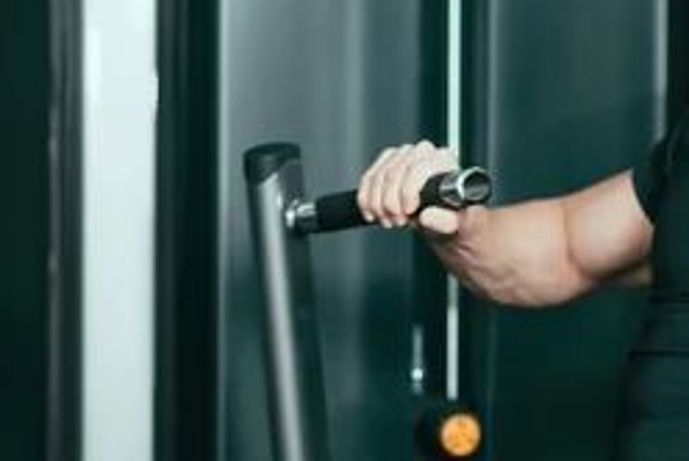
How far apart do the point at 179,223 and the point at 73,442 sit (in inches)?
10.7

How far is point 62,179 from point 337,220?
61 cm

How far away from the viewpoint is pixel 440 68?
2601 mm

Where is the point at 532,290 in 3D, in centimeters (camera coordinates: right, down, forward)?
(19, 6, 230)

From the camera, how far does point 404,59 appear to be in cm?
258

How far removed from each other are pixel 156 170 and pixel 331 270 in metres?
0.22

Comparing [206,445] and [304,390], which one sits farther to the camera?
[206,445]

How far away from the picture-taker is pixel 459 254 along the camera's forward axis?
2.28 m

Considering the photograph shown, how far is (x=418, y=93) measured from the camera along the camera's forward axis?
258 cm

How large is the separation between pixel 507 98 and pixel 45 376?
833 millimetres

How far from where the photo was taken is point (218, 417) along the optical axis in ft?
8.41

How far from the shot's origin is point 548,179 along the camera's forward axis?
2611 mm

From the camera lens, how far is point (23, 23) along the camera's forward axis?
310 centimetres

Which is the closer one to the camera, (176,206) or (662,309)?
(662,309)

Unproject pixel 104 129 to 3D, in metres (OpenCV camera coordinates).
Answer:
(-0.27, -0.11, 2.58)

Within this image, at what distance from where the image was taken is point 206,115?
2.58m

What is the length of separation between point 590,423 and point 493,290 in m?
0.41

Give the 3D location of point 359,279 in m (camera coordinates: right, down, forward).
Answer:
(0.02, 0.05, 2.57)

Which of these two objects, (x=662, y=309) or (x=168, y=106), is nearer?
(x=662, y=309)

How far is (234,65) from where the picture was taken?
2.56 meters

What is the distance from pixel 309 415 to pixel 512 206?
1.08ft
